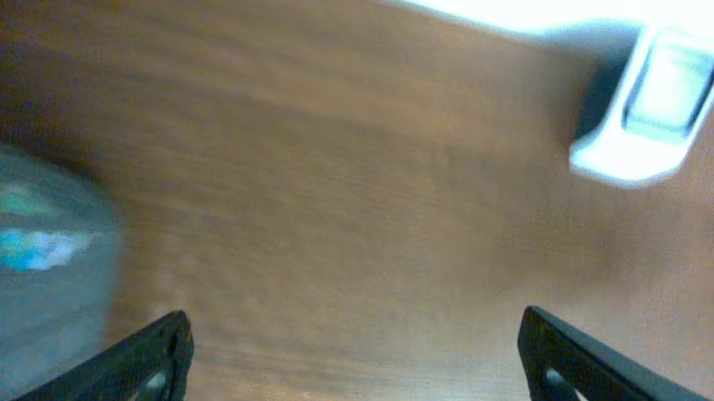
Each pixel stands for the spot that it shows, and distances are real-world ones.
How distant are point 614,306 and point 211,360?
43.1 centimetres

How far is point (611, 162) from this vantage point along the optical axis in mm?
381

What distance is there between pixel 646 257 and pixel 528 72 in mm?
251

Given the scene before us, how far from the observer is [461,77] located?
40.6cm

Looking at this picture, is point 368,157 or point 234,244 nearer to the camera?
point 234,244

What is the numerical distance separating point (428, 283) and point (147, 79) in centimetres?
36.0

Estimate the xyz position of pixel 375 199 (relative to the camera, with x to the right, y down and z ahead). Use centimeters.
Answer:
(1.8, -0.1, 38.3)

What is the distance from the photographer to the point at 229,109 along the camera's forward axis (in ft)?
1.235

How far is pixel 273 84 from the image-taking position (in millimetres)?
384

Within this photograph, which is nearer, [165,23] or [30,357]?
[30,357]

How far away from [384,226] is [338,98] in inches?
5.74

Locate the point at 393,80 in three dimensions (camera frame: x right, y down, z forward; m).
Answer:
(0.038, -0.133, 0.398)

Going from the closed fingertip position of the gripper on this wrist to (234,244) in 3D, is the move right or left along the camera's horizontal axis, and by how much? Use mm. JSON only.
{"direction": "left", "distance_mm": 123}

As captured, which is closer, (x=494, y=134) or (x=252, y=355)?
(x=252, y=355)

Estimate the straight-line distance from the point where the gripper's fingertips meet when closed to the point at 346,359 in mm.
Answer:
296

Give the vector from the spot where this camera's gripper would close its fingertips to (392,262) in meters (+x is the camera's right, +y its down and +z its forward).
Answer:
(0.036, 0.030, 0.283)

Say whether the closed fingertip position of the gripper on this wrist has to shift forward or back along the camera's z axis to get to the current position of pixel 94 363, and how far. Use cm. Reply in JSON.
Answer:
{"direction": "back", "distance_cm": 2.7}

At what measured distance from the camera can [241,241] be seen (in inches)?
14.34

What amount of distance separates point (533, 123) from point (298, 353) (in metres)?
0.357

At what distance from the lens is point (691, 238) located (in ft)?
1.366

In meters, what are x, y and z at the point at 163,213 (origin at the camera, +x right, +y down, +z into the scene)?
(-0.194, 0.012, 0.359)

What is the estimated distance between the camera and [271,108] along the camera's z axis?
0.381 meters

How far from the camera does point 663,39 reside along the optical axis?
1.098ft

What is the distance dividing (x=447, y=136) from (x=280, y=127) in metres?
0.181

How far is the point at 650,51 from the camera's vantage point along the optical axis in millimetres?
335
